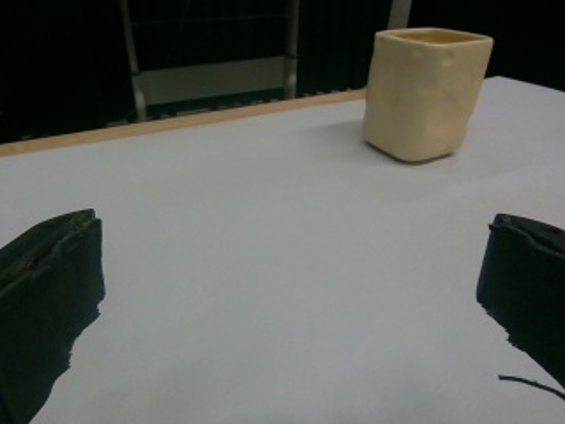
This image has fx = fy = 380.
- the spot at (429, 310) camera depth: 9 in
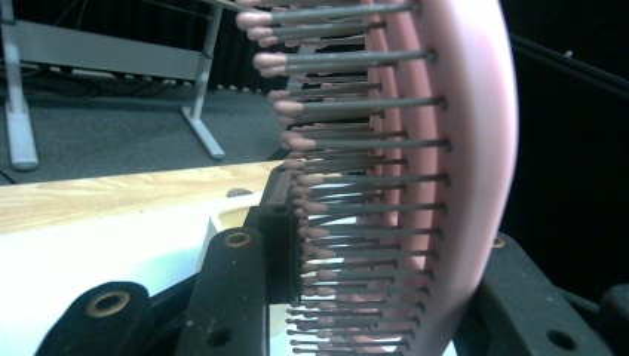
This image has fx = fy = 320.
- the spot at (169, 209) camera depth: 15 in
